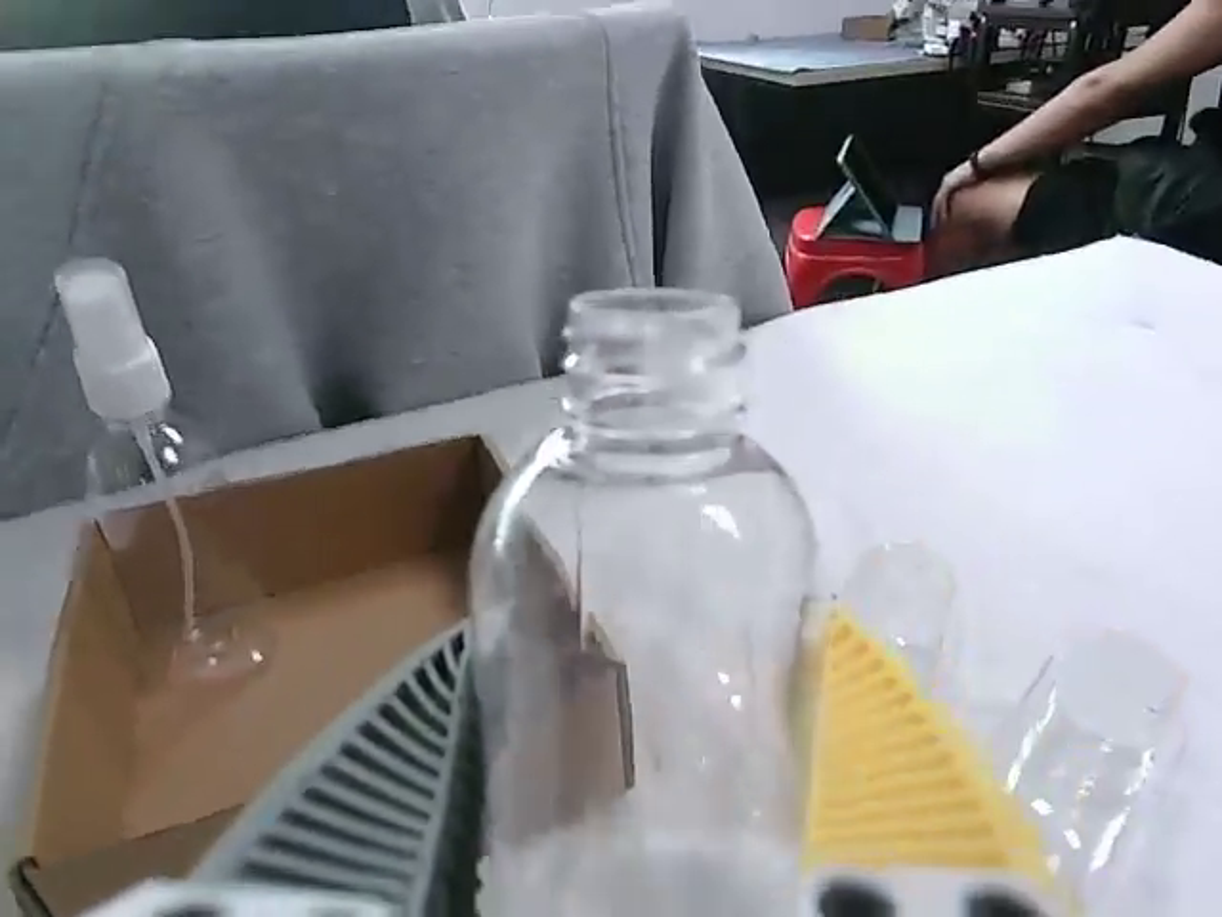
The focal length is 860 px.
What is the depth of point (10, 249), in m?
0.352
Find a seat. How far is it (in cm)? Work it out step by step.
Pixel: (382, 209)
Edges: (297, 39), (395, 412)
Size in the image = √((395 - 297)² + (412 - 39)²) = 386 px
Actual size ≈ 19.2 cm
Distance = focal length × actual size / size in the image = 860 × 19.2 / 386 = 42.8 cm
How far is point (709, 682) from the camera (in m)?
0.087
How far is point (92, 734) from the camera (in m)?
0.260
